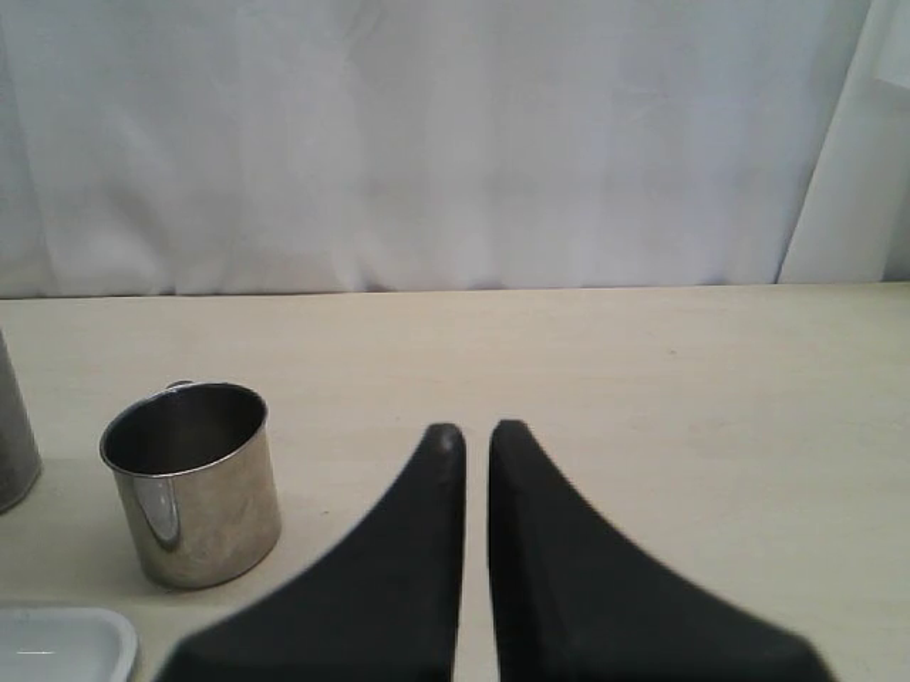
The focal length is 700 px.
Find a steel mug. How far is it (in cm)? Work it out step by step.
Position in the image: (185, 451)
Edge pixels: (167, 387), (237, 575)
Size in pixels = √((237 − 167)² + (575 − 387)²) = 201 px
Real size ≈ 11.3 cm
Distance from the camera = focal length × real size / size in pixels = 700 × 11.3 / 201 = 39.4 cm
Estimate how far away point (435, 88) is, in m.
0.63
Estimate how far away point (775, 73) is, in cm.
63.3
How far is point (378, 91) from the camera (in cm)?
63.4
